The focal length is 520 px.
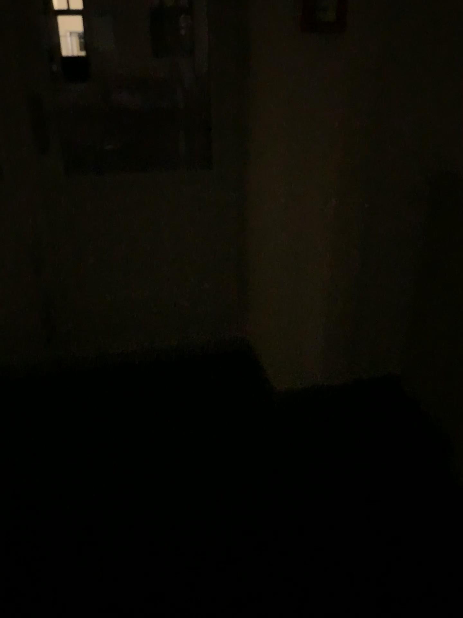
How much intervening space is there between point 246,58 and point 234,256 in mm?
854

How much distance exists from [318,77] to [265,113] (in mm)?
233

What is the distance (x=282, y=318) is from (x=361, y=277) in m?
0.36

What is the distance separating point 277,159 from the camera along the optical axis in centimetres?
192

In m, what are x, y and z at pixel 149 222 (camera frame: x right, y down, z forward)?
(-0.36, -0.35, 2.31)

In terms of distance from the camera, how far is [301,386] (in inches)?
90.2

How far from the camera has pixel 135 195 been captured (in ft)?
7.35

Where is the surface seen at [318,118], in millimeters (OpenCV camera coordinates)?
(301, -630, 1786)

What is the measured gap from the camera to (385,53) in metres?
1.74

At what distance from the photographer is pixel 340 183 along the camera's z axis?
73.0 inches

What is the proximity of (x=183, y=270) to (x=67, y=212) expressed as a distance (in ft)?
1.89

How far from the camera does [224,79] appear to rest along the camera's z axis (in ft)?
7.06

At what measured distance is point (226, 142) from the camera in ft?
7.45

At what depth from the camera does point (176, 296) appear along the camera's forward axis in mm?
2496

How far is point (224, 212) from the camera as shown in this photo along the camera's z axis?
238 centimetres

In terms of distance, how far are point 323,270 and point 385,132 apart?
1.79 feet

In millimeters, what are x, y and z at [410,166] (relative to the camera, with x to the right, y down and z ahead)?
(669, -505, 1942)
